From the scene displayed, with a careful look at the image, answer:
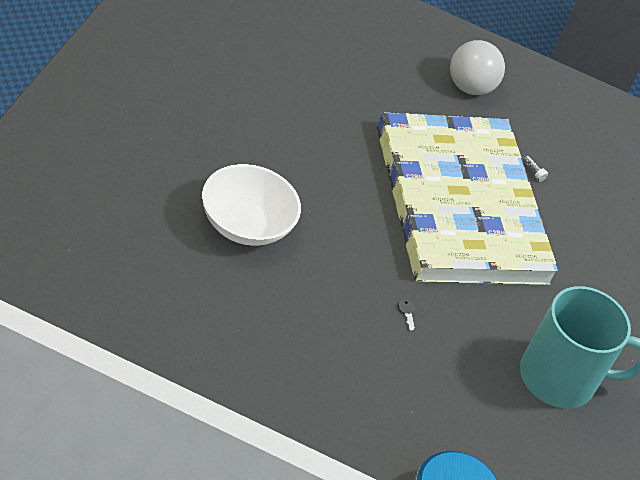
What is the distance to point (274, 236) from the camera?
157.6 centimetres

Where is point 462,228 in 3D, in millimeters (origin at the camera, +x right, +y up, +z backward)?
(158, 13, -1663)

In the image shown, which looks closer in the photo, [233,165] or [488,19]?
[233,165]

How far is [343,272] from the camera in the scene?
1613 mm

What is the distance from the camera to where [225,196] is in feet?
5.358

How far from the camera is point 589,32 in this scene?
270.9 centimetres

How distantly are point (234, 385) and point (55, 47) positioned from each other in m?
1.445

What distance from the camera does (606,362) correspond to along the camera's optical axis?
4.951ft

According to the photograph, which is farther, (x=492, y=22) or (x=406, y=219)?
(x=492, y=22)

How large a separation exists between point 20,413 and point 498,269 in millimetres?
620

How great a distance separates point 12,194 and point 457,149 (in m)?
0.514

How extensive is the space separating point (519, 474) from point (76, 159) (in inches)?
22.82

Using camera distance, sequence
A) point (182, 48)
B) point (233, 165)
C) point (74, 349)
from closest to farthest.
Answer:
point (74, 349)
point (233, 165)
point (182, 48)

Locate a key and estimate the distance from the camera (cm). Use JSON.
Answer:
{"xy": [407, 312], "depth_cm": 159.3}

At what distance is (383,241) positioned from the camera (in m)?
1.657

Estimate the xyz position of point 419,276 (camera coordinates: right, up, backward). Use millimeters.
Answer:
(108, -40, -1626)

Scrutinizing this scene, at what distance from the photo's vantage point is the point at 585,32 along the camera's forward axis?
271.2 centimetres

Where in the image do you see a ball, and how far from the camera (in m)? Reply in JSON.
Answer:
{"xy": [477, 67], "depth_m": 1.804}

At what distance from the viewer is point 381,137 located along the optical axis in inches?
69.10
